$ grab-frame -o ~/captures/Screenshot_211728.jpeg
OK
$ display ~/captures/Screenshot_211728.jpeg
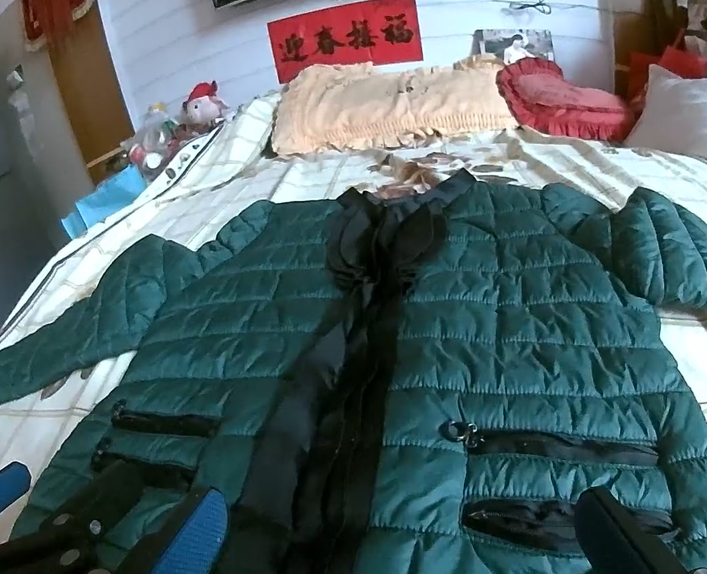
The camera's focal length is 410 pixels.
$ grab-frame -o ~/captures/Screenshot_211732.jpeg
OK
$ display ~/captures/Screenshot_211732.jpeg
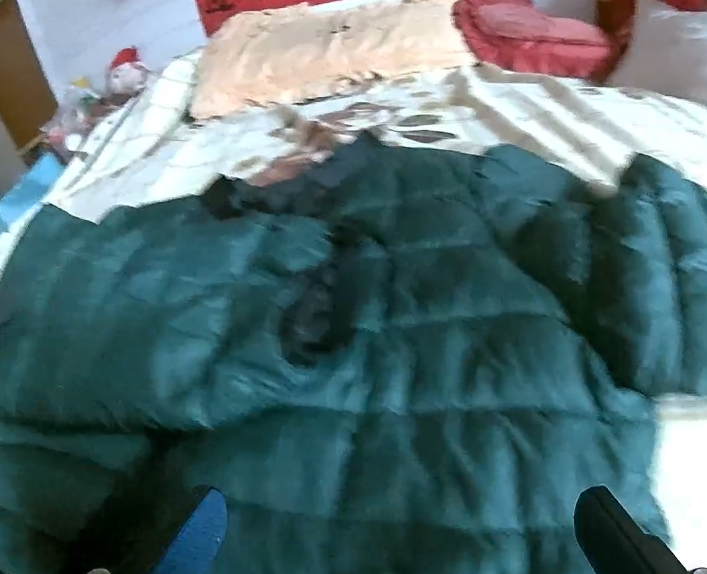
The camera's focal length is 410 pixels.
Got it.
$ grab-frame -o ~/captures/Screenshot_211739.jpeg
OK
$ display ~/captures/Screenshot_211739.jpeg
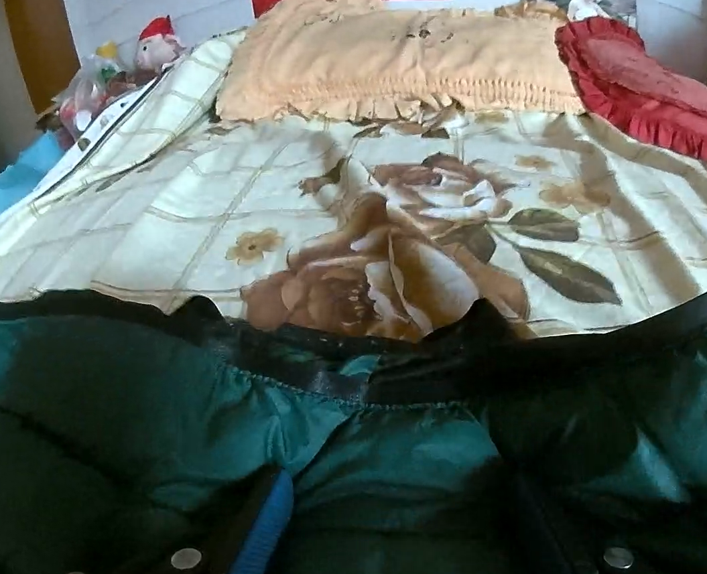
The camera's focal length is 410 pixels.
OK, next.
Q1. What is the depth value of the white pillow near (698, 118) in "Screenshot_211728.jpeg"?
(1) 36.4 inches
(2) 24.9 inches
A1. 2

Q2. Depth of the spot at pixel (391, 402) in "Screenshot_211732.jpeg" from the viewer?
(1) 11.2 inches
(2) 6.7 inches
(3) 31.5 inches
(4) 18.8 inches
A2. 2

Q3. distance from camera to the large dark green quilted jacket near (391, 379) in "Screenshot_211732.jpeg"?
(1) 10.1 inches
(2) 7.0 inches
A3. 2

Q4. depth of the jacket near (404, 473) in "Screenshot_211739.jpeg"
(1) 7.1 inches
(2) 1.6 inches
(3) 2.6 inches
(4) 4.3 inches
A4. 4

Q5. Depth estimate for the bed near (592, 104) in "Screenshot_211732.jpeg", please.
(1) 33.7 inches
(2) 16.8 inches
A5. 2

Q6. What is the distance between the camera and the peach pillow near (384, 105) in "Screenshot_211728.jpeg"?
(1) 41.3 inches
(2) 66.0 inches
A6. 1

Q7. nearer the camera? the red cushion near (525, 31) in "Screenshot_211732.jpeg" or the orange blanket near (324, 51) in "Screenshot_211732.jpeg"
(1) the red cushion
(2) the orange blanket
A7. 1

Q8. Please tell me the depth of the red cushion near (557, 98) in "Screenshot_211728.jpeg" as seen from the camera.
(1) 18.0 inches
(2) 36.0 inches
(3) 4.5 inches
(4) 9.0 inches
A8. 2

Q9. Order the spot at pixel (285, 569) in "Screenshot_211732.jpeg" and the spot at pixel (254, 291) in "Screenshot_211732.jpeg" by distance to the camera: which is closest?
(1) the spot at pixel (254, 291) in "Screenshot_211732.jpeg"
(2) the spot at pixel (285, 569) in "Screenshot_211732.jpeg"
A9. 2

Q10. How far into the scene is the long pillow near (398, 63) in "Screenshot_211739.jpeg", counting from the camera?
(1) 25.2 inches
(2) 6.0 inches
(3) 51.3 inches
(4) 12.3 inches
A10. 1

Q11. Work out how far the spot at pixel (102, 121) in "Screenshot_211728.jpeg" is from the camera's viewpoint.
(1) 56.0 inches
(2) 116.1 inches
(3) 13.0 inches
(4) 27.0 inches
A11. 1

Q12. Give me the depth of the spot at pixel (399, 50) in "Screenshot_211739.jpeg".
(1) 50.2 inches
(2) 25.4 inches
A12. 2

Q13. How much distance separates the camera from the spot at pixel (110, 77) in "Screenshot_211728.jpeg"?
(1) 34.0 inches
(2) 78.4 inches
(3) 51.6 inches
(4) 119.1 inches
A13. 3

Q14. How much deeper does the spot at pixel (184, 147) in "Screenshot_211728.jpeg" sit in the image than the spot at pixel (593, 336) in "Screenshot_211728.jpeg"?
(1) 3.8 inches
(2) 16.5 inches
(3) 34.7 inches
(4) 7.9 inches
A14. 3

